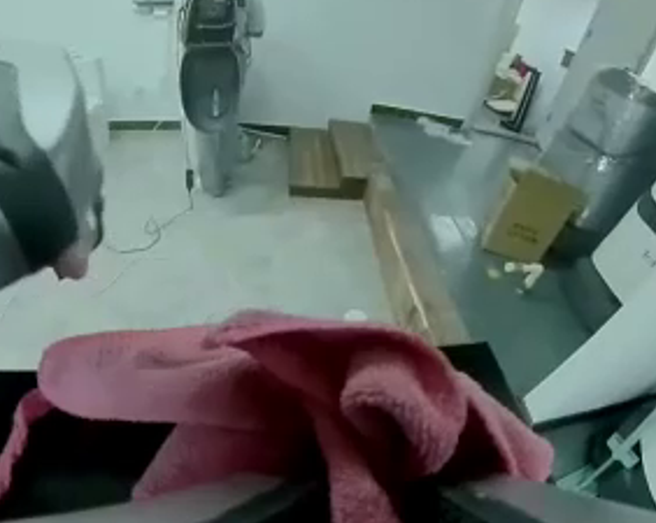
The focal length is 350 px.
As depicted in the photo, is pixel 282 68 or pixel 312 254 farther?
pixel 282 68

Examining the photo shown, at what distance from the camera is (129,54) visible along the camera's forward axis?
253.1cm

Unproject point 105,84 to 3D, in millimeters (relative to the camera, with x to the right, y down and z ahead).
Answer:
(-1926, -1523, 2673)

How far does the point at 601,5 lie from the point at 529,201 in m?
2.678

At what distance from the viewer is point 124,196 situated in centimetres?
233.6

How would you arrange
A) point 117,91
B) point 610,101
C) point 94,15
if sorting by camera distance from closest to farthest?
point 610,101, point 94,15, point 117,91

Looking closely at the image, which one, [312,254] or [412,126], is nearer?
[312,254]

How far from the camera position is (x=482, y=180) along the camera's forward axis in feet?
8.129

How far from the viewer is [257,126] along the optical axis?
10.109ft

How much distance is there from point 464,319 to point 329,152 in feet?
6.137

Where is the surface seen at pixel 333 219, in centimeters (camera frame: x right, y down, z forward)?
(3.6, -28.0, 233.8)

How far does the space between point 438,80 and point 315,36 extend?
1.158 meters

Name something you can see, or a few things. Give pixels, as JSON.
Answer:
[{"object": "cloth", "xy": [331, 398]}, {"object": "person", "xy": [212, 3]}]

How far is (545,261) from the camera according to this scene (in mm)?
1791

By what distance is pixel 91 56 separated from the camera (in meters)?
2.481

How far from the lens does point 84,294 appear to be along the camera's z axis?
67.91 inches

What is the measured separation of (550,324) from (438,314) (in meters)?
0.584

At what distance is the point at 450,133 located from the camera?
3.074m
